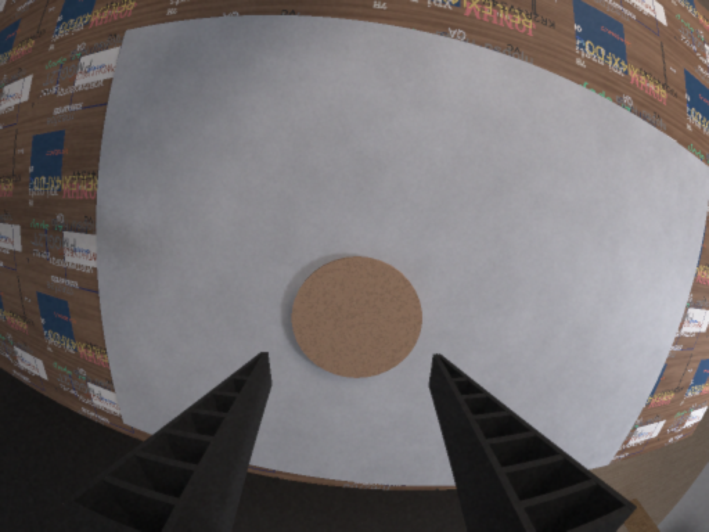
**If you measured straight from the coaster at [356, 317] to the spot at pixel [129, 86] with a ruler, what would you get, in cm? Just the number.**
24.5

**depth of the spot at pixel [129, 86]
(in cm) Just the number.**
17.8

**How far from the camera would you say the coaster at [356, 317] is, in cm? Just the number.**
21.3

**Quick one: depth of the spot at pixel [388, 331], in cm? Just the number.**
21.5

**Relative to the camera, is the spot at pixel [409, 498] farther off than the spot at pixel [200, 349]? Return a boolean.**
True

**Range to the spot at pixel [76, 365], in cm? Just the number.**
23.9

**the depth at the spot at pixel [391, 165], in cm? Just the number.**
19.4

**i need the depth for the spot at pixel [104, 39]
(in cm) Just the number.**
16.8

